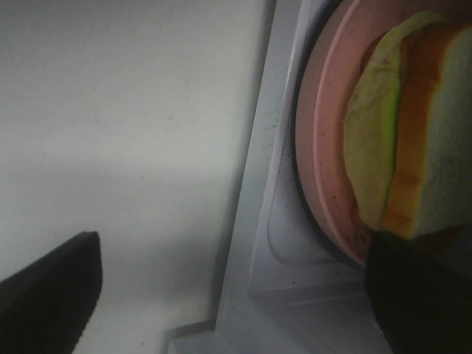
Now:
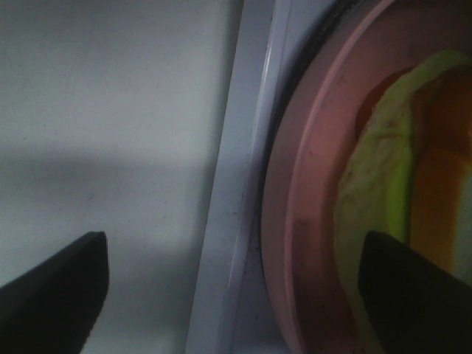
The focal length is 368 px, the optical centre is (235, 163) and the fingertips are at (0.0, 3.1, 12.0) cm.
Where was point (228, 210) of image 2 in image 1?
[268, 125]
